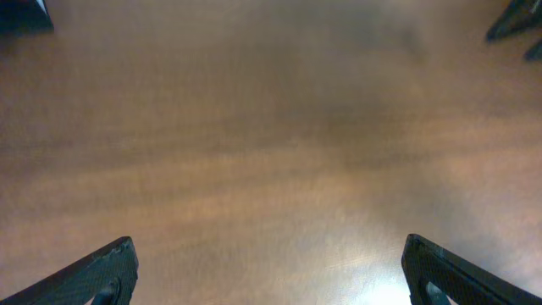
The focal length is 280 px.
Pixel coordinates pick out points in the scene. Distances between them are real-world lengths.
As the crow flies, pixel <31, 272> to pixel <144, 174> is five inches.
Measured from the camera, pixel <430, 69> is nineteen inches away.
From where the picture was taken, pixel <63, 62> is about thirteen inches away.
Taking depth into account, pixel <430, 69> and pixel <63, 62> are twenty-two inches apart.
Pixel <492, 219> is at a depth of sixteen inches.
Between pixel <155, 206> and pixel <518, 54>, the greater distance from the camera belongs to pixel <518, 54>.
